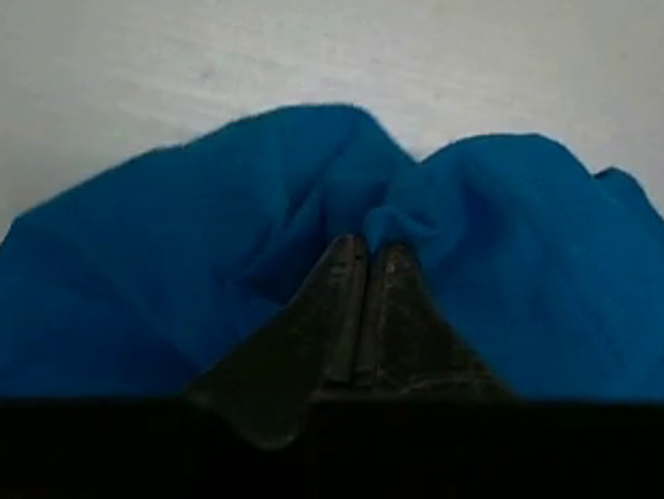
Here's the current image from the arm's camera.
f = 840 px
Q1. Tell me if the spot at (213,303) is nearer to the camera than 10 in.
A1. Yes

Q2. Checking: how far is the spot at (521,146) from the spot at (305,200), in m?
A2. 0.052 m

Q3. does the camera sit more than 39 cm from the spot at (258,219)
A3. No

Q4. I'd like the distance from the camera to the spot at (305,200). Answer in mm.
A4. 196 mm

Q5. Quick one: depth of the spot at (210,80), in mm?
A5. 213 mm

